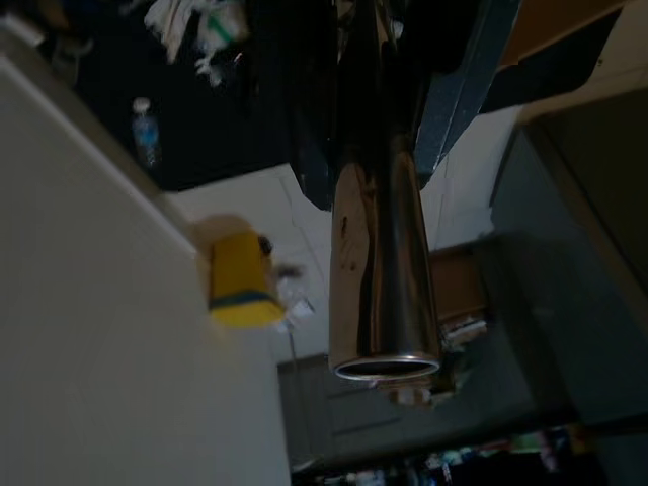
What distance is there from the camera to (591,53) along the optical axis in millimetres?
969

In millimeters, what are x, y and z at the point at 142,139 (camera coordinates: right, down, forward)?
(-408, -259, 910)

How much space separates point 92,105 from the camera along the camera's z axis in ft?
2.81

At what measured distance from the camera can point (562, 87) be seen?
106.2cm

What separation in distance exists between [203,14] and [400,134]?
797 mm

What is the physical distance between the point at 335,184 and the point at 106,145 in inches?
39.29

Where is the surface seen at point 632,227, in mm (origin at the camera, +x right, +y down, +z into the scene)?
(757, -59, 942)

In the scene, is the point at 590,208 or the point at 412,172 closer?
the point at 412,172

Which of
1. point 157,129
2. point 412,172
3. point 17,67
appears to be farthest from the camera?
point 157,129

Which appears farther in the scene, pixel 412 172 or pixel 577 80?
pixel 577 80

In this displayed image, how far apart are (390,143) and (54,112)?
91.6 cm

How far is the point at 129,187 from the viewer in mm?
971

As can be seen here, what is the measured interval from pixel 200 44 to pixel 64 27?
23.7 centimetres

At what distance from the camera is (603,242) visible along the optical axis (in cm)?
94.0

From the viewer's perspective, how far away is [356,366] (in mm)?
71

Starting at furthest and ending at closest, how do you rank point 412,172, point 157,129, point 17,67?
point 157,129, point 17,67, point 412,172

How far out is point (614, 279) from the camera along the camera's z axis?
89.8 cm

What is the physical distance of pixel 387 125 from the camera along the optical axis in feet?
0.23

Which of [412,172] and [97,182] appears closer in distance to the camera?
[412,172]

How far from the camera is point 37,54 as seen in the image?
29.49 inches

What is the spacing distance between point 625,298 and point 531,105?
1.918 ft

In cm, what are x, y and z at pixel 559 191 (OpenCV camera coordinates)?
(62.9, -15.7, 102.8)

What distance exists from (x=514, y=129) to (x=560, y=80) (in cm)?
18.5
